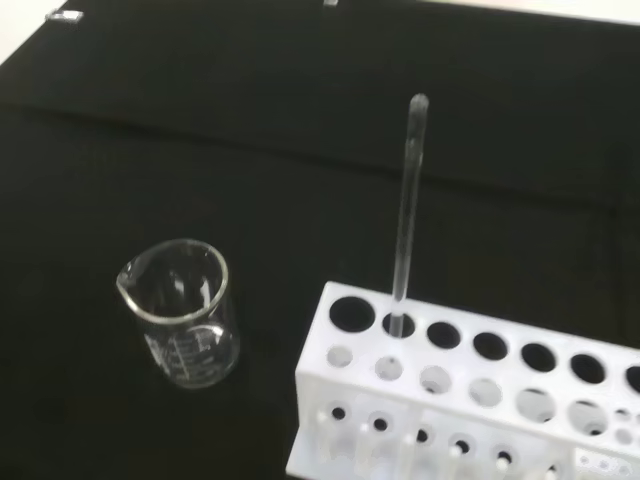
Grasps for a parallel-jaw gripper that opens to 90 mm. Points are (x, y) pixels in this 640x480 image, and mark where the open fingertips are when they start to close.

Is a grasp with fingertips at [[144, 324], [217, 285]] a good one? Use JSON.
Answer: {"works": false, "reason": "too_narrow"}

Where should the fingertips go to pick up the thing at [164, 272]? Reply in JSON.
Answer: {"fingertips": [[114, 326], [244, 285]]}

